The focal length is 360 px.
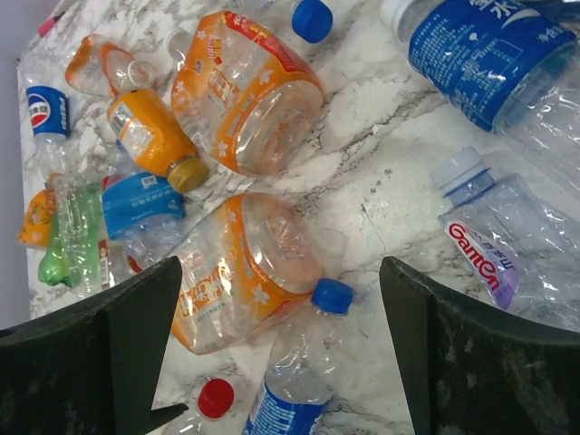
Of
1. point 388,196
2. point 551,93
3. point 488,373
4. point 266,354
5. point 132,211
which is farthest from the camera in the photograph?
point 132,211

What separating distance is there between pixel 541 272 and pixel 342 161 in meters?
0.165

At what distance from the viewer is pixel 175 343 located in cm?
42.7

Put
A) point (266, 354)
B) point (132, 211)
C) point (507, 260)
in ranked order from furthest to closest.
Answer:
point (132, 211) > point (266, 354) > point (507, 260)

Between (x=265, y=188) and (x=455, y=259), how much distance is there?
7.25 inches

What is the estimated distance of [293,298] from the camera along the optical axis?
0.877 ft

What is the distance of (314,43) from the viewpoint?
293 mm

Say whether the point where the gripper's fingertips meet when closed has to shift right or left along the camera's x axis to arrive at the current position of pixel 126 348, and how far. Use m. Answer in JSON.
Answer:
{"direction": "left", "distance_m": 0.042}

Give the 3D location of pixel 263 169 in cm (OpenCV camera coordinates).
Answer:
(-2.6, -4.5, 31.3)

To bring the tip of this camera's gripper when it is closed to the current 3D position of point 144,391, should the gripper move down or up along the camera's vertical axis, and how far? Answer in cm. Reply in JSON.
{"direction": "down", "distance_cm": 3.5}

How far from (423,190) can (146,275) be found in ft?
0.694

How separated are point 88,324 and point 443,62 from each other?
215mm

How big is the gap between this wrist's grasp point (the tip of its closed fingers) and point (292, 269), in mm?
121

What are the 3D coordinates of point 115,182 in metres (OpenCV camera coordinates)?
(-0.205, -0.043, 0.408)

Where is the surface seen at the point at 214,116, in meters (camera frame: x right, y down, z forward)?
(-0.073, -0.096, 0.327)

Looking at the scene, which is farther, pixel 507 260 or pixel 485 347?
pixel 507 260

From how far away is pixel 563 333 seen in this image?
70 millimetres

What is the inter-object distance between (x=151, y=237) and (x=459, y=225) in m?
0.292

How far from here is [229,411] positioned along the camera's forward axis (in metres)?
0.376

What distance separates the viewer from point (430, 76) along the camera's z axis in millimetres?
217

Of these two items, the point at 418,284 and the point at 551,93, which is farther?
the point at 551,93

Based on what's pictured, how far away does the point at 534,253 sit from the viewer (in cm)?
22.5

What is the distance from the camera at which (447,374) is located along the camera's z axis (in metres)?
0.085

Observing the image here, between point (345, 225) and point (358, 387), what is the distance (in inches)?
5.33

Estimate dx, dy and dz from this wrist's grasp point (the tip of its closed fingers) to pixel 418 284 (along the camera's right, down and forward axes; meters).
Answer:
(0.044, 0.000, -0.040)

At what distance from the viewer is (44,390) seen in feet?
0.225

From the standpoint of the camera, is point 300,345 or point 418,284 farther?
point 300,345
